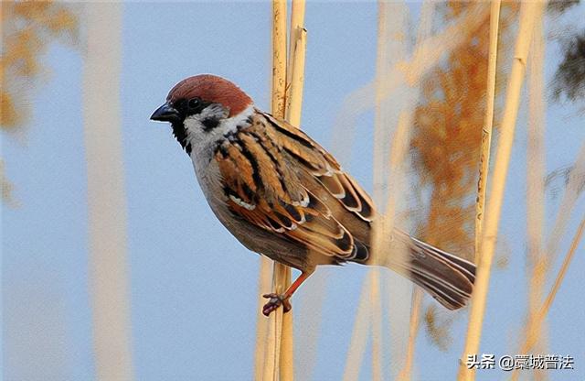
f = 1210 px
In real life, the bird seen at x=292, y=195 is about 0.134 meters long.
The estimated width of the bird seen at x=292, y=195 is 0.064 meters.
